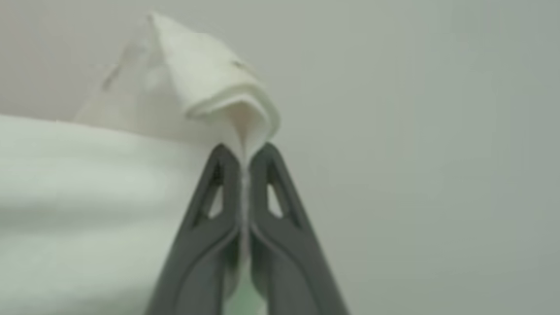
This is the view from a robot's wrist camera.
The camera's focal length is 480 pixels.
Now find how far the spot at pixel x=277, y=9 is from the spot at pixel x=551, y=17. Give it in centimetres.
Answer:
It's about 18.2cm.
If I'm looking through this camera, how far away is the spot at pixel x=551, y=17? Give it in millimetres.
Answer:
Roughly 321mm.
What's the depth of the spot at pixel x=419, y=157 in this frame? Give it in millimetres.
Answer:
336mm.
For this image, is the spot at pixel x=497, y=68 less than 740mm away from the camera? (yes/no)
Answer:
yes
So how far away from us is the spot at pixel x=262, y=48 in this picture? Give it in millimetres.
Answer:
Roughly 307mm from the viewpoint.
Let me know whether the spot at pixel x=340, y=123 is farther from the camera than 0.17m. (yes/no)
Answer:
yes
